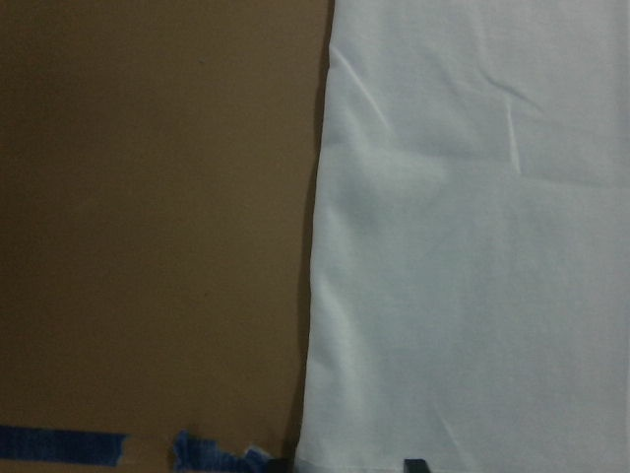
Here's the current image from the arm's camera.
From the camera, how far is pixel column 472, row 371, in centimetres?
It's 17.7 centimetres away.

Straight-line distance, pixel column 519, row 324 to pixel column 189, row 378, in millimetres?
About 128 millimetres.

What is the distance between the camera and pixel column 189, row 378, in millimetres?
Looks like 156 millimetres.

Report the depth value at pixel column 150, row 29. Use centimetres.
Around 16.7 centimetres.

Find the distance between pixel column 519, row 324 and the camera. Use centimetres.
That's 18.3 centimetres.

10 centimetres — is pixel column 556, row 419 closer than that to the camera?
Nope

